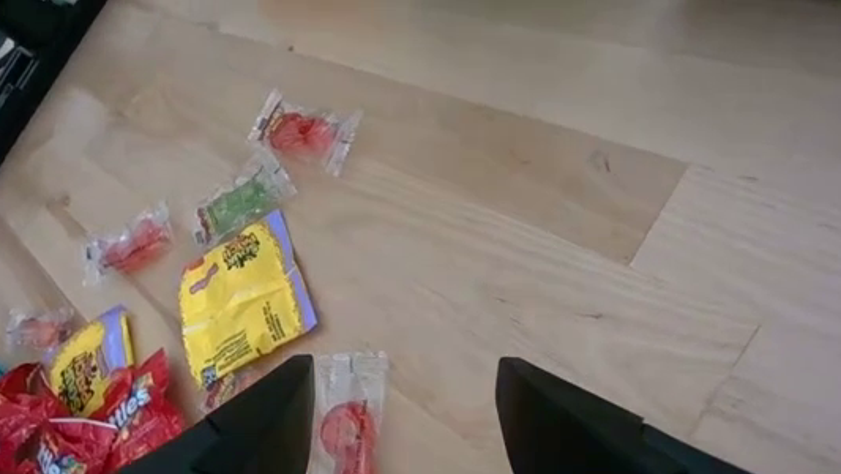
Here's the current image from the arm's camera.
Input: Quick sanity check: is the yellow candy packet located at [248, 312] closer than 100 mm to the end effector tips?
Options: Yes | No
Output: No
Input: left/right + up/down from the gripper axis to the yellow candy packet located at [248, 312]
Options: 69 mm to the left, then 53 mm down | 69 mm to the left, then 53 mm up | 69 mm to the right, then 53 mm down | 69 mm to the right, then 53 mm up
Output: 69 mm to the left, then 53 mm down
